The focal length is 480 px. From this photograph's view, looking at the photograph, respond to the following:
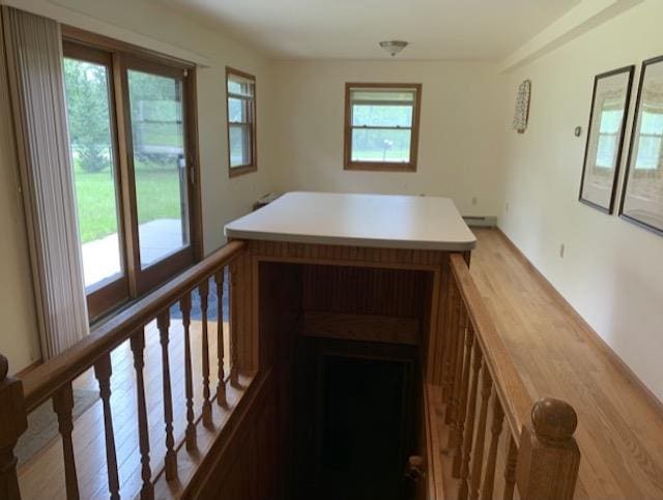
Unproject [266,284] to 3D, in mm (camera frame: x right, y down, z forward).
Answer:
(-316, 167, 2369)

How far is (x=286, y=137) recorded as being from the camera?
24.6ft

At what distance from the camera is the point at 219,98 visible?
5223 millimetres

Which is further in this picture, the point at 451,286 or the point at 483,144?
the point at 483,144

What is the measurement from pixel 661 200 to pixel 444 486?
199cm

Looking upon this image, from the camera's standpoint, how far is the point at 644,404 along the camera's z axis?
2574mm

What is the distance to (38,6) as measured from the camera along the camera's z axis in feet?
8.30

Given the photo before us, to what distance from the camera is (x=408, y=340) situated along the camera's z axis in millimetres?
3199

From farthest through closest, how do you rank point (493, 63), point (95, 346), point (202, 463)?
point (493, 63) > point (202, 463) > point (95, 346)

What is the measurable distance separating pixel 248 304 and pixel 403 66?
5.71 metres

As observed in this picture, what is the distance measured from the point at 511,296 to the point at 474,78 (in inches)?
154

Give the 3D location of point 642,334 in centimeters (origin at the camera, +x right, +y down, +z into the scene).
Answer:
(175, 48, 272)

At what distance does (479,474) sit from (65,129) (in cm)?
276

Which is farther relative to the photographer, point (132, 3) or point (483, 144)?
point (483, 144)

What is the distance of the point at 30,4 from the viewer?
2469 millimetres

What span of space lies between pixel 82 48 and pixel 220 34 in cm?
225

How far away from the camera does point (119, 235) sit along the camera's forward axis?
3709mm

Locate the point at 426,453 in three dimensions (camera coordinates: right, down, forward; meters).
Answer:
(0.40, 0.87, 2.06)

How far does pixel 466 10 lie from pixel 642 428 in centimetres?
331

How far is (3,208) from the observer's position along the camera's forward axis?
247 centimetres

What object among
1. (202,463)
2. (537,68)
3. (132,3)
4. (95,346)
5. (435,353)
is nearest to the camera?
(95,346)

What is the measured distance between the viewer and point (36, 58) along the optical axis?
2568mm

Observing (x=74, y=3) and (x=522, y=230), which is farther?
(x=522, y=230)
